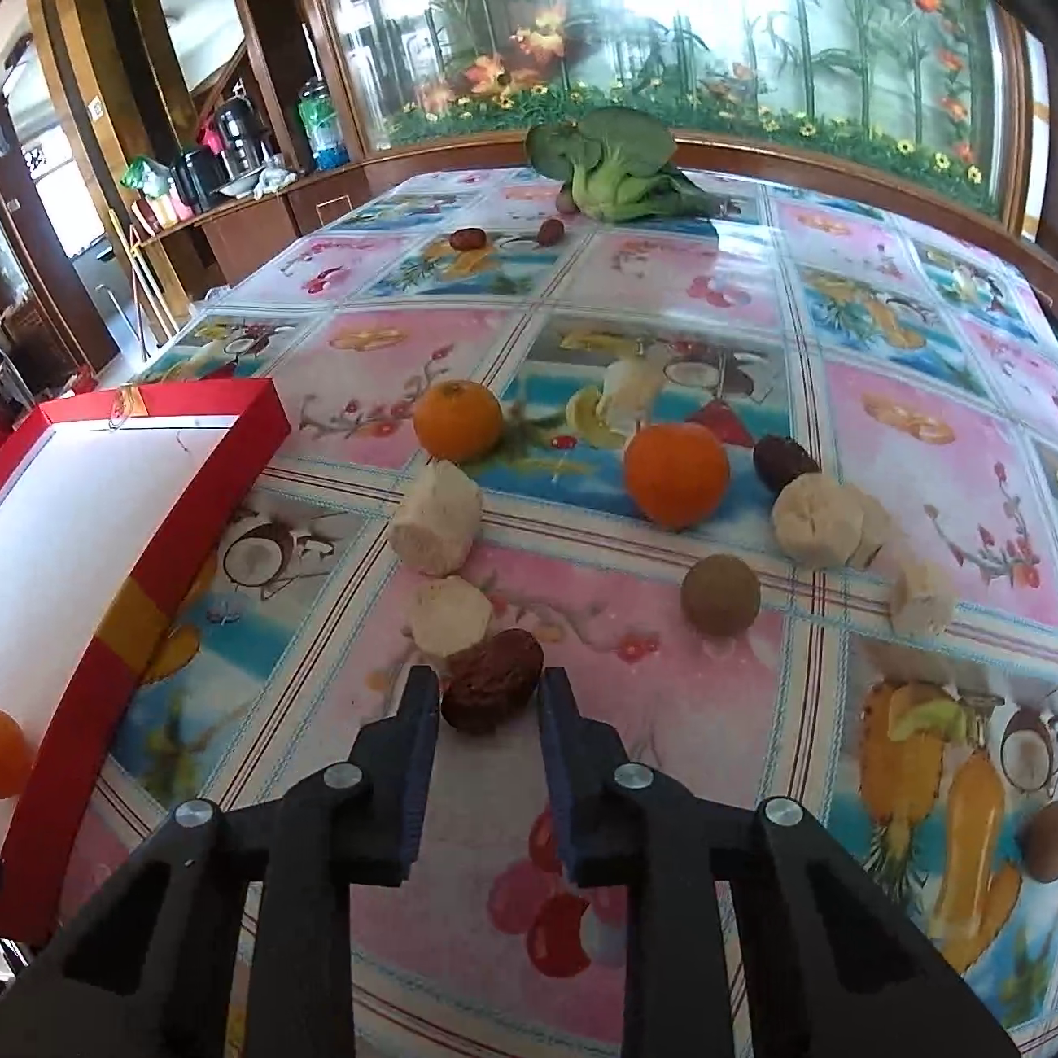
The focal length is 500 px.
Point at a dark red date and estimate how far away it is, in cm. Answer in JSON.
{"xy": [491, 680], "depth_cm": 11.6}
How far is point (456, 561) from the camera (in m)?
0.150
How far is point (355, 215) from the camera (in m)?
0.440
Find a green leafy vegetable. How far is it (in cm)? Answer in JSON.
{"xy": [608, 168], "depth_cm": 29.5}
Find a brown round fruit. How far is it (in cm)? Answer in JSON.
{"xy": [722, 595], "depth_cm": 11.9}
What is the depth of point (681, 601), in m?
0.129
